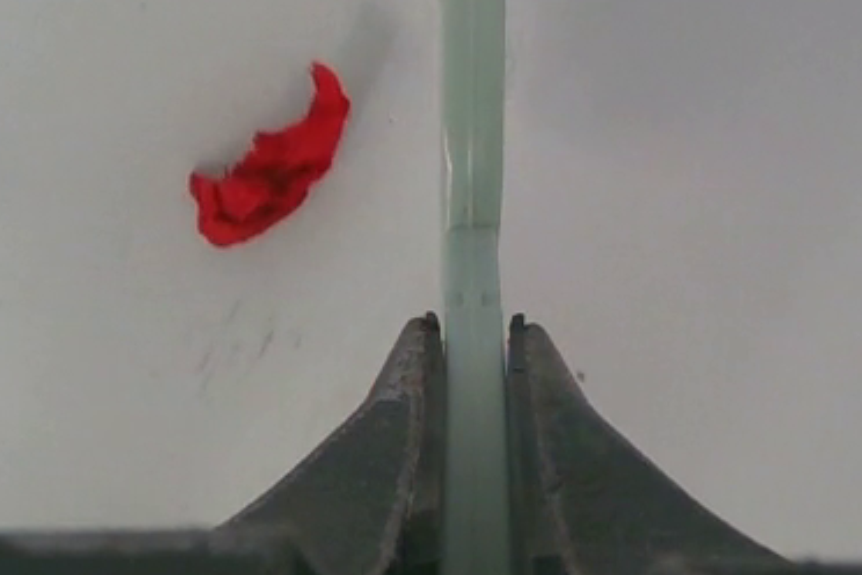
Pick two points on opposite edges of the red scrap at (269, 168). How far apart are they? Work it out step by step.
Real size ≈ 6.0 cm
Endpoints: (202, 231), (347, 97)
Size in pixels = √((347 - 202)² + (231 - 97)²) = 197 px
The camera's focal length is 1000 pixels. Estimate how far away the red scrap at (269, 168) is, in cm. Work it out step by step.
Distance = focal length × real size / size in pixels = 1000 × 6.0 / 197 = 30.5 cm
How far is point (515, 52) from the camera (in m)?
0.332
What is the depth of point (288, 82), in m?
0.315
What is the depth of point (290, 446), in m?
0.325
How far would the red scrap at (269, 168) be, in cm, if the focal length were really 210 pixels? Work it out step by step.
Distance = focal length × real size / size in pixels = 210 × 6.0 / 197 = 6.4 cm
